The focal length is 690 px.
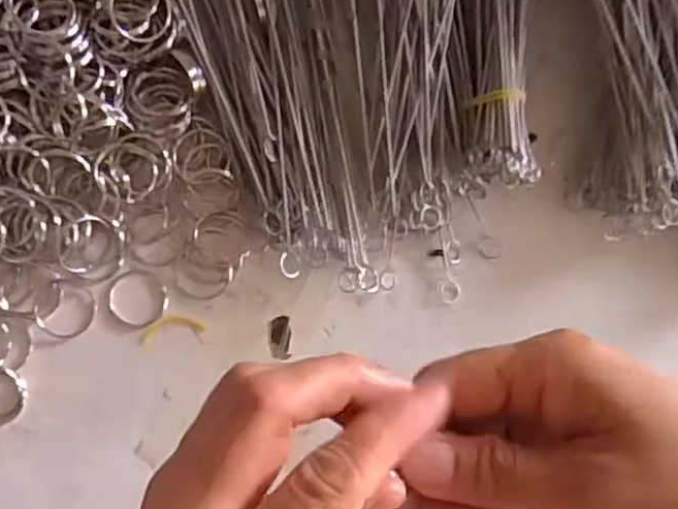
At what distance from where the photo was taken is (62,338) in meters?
0.283

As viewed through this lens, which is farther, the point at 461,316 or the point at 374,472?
the point at 461,316

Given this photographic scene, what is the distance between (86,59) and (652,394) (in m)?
0.233

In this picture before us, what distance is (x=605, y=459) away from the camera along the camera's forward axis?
182 millimetres

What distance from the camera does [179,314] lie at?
0.290 m

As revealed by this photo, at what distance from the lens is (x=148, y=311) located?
290 millimetres

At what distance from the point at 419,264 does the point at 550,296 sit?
0.061 meters

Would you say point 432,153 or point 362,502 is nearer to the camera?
point 362,502

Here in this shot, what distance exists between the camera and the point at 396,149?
11.32 inches

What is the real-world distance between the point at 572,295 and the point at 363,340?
3.84 inches

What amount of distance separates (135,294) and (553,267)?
7.25 inches

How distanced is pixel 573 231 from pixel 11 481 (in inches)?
10.37

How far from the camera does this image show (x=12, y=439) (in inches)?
10.89

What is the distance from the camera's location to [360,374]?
200 mm

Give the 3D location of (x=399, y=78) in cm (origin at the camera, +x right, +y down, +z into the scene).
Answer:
(2.5, -7.1, 28.4)

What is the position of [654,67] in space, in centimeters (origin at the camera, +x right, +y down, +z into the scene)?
(12.9, -7.6, 29.0)

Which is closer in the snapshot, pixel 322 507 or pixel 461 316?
pixel 322 507

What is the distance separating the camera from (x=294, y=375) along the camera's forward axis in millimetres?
191

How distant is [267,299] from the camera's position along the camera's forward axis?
297 millimetres

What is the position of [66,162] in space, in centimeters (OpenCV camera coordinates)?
(-11.4, -3.8, 28.5)

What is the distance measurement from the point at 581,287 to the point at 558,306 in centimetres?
1.4
